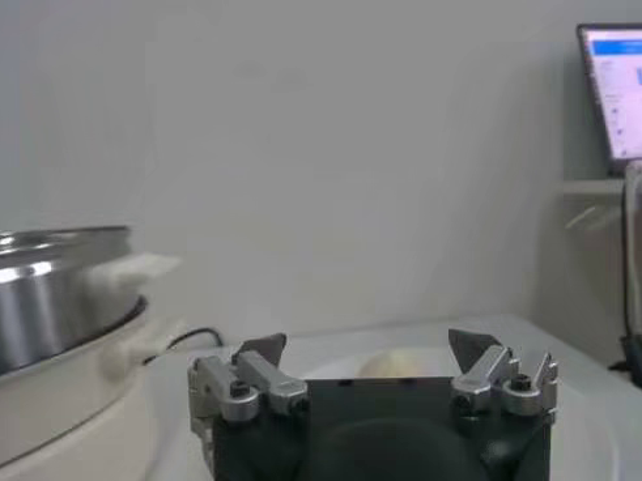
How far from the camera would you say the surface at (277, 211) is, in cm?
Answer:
approx. 65.9 cm
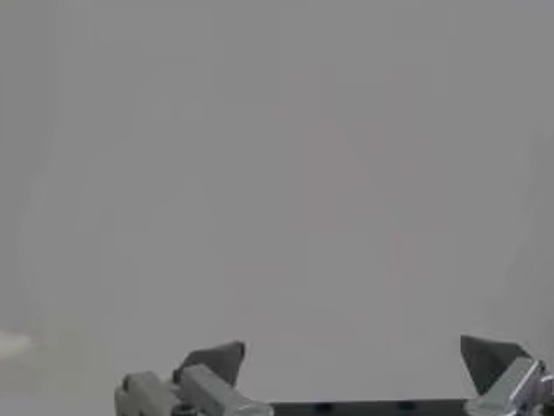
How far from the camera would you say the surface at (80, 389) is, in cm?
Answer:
approx. 56.1 cm
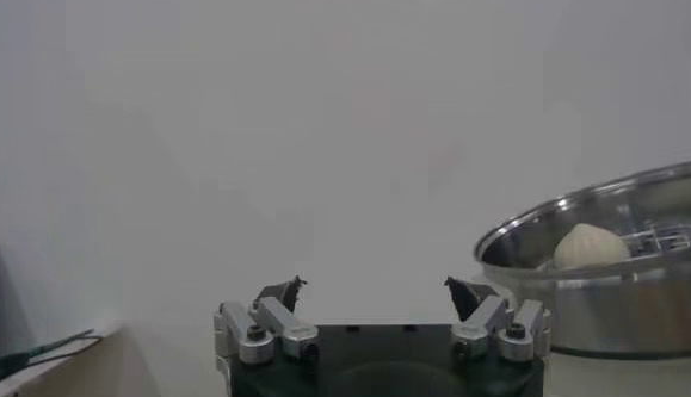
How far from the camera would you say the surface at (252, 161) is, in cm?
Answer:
approx. 70.4 cm
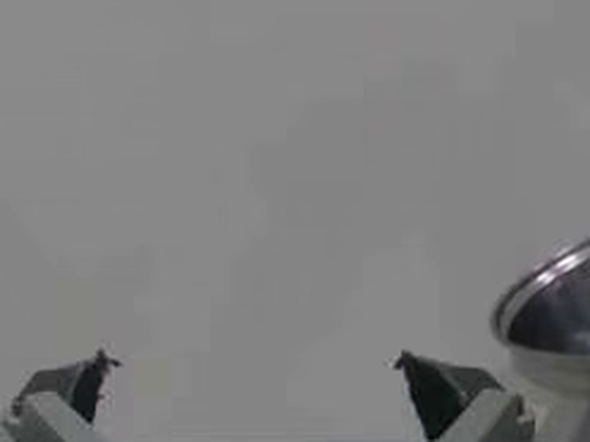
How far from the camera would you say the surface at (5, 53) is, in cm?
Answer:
approx. 67.6 cm
